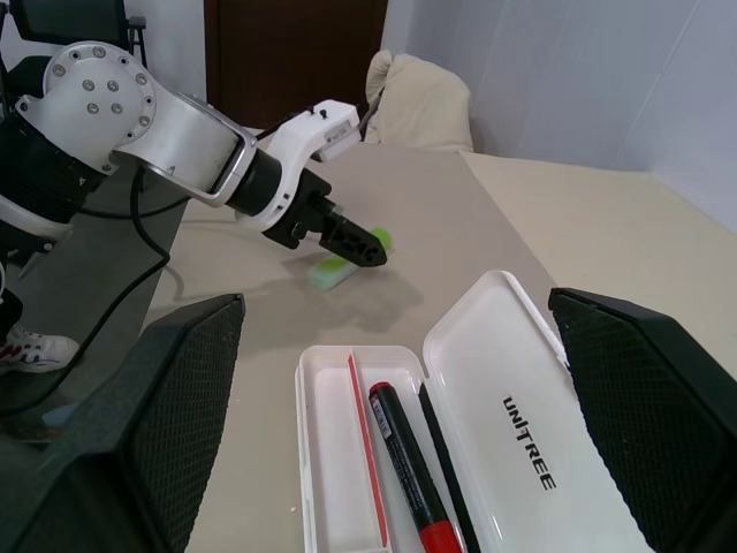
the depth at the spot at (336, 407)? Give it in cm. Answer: approximately 31.4 cm
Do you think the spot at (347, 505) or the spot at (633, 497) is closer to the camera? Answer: the spot at (633, 497)
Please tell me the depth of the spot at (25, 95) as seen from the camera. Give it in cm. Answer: approximately 23.7 cm
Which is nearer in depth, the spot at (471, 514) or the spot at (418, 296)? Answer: the spot at (471, 514)
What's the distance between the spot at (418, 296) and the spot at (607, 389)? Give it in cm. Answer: approximately 35.7 cm
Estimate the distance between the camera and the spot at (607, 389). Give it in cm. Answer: approximately 8.0 cm
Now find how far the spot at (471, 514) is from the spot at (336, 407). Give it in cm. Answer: approximately 10.8 cm
